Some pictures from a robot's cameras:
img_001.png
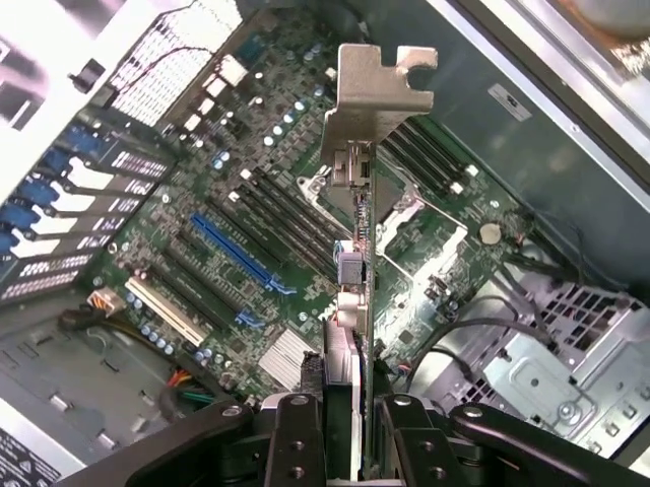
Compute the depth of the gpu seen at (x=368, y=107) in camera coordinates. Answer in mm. 104 mm
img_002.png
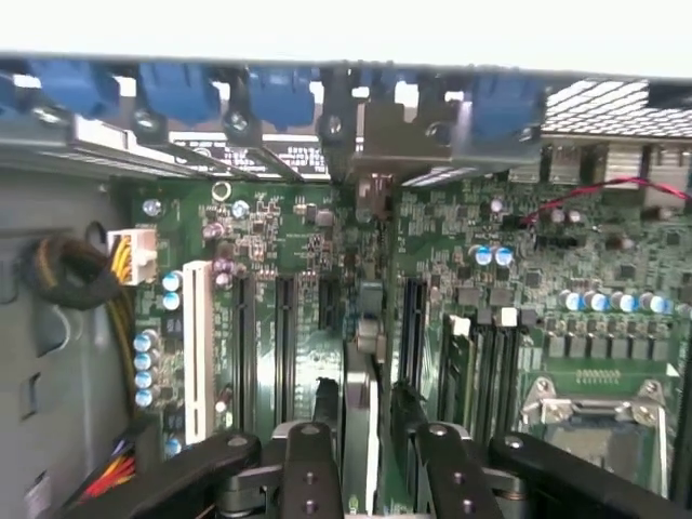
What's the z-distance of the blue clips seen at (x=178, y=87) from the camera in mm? 77 mm
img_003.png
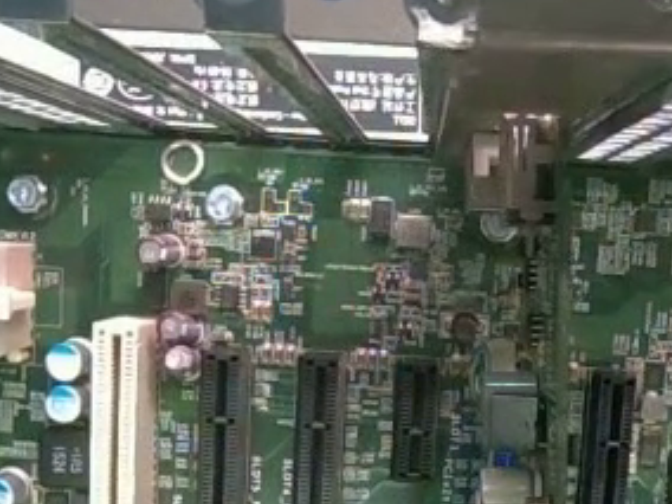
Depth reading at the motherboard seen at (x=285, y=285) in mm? 202 mm
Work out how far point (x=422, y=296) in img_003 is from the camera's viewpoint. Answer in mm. 199 mm
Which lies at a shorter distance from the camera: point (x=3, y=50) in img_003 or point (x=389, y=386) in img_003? point (x=3, y=50) in img_003
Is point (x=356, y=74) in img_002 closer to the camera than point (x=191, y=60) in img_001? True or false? true
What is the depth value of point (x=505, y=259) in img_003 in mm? 197 mm
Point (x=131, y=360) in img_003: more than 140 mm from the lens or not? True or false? true
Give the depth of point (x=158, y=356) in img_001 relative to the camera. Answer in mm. 370 mm
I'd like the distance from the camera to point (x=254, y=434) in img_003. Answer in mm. 203 mm
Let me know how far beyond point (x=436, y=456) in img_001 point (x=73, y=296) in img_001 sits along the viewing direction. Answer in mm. 273 mm
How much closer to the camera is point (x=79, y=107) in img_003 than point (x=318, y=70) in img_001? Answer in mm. 186 mm
